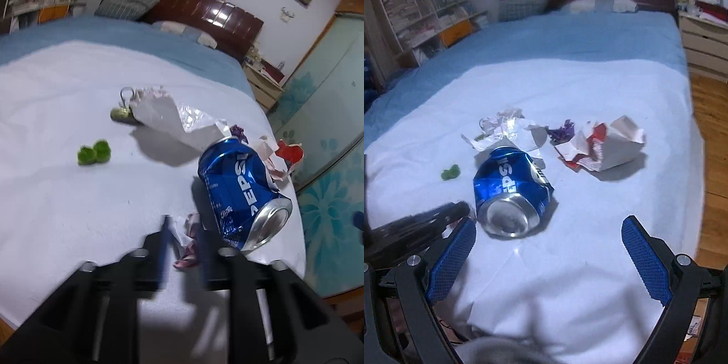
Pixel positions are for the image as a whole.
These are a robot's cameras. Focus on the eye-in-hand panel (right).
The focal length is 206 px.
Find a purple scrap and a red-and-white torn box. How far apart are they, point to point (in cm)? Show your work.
Purple scrap: pixel (563, 130), depth ≈ 35.4 cm
Red-and-white torn box: pixel (601, 145), depth ≈ 26.4 cm
Offset across the image ≈ 5.6 cm
Depth offset = 35.4 − 26.4 = 9.0 cm
Straight-line distance = √(offset across the image² + depth offset²) = √(5.6² + 9.0²) = 10.6 cm
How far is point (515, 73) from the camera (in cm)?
66.6
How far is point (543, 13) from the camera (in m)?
1.676
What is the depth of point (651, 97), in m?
0.408
